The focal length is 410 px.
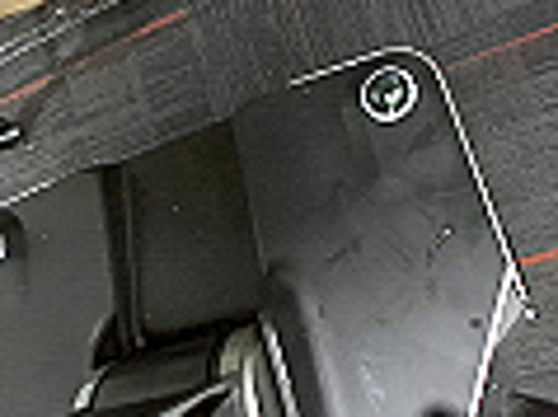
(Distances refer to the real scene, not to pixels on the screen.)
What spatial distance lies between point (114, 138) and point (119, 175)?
1.064ft

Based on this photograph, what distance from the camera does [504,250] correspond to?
0.352 meters

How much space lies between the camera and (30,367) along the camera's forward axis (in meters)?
0.510

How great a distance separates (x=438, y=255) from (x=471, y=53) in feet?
1.402

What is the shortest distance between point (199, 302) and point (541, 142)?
1.799 ft

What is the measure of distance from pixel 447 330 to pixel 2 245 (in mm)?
545

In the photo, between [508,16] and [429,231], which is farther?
[508,16]

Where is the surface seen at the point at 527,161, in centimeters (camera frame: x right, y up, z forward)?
(38.2, 7.2, 60.3)

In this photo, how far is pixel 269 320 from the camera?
1.264 feet

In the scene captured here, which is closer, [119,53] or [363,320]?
[363,320]

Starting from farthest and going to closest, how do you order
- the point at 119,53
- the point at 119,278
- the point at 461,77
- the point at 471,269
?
1. the point at 119,53
2. the point at 461,77
3. the point at 119,278
4. the point at 471,269

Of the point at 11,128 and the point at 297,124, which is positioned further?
the point at 11,128

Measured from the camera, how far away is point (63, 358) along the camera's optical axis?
495 mm

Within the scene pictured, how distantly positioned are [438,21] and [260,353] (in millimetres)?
594

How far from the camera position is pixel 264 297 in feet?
1.347

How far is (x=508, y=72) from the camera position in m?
0.618

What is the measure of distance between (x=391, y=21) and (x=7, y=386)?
764 millimetres

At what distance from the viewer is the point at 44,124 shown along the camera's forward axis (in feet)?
2.932

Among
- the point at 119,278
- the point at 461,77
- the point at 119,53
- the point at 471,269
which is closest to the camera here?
the point at 471,269

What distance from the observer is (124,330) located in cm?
48.3

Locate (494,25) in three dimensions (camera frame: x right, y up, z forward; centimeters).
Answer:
(34.2, 29.0, 62.8)

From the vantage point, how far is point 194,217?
50.6 centimetres

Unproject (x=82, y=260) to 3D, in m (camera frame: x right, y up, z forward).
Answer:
(-0.237, -0.063, 0.512)
